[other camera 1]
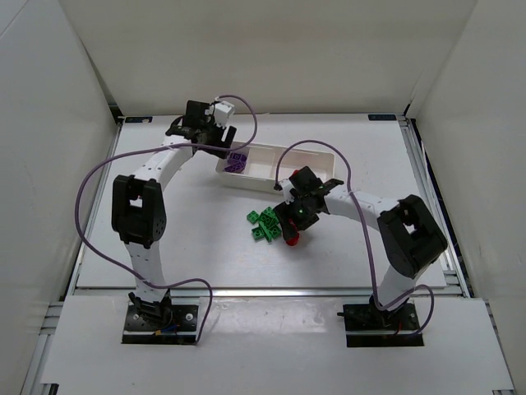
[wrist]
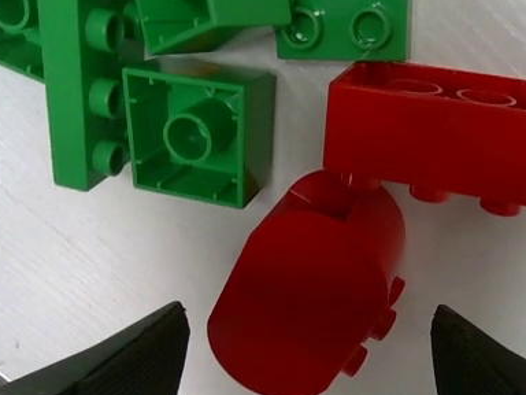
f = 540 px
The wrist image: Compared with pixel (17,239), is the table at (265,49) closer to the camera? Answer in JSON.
{"answer": true}

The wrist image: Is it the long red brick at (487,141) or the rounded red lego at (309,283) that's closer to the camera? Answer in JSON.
{"answer": "long red brick"}

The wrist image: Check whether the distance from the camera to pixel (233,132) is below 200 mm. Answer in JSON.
{"answer": true}

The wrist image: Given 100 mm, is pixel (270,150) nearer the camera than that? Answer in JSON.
{"answer": false}

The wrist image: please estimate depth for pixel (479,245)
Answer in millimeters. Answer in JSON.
{"answer_mm": 142}

